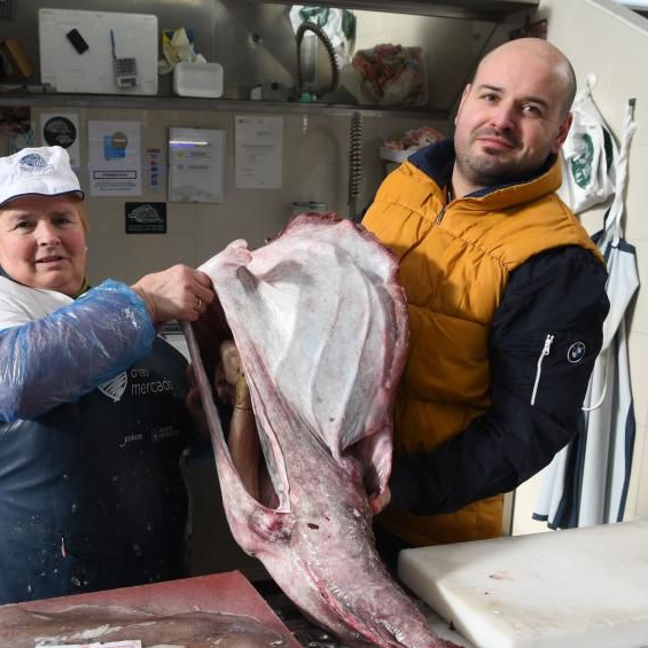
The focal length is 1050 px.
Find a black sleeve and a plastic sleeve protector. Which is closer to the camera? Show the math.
Black sleeve: at (518, 387), depth: about 165.8 cm
Plastic sleeve protector: at (61, 353), depth: about 148.3 cm
Depths: 148.3 < 165.8
Closer to the camera: plastic sleeve protector
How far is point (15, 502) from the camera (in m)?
1.64
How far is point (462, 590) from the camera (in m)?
1.46
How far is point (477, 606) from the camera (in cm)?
141.9
